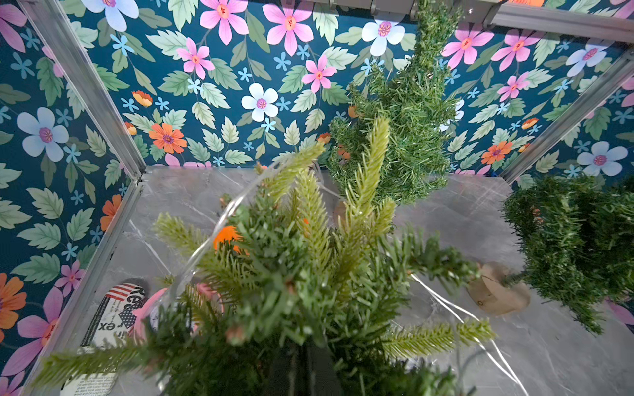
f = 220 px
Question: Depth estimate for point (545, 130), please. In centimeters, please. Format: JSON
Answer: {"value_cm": 66.6}

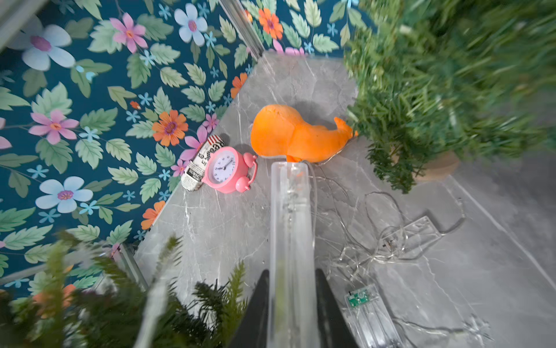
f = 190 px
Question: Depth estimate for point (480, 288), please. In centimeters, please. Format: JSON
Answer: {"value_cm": 25.9}

